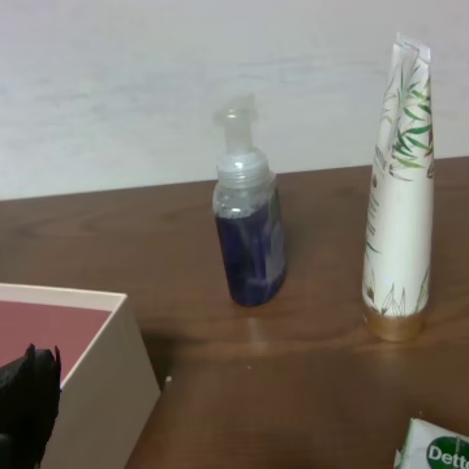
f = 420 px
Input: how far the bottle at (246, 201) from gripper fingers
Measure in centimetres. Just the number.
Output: 23.9
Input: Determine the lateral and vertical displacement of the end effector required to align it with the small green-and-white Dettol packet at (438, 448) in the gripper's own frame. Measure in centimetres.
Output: right: 8.9 / down: 12.0
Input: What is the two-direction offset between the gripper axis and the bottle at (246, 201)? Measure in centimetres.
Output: left: 1.5 / down: 4.2
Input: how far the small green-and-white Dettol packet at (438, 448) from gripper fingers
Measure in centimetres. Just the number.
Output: 16.9
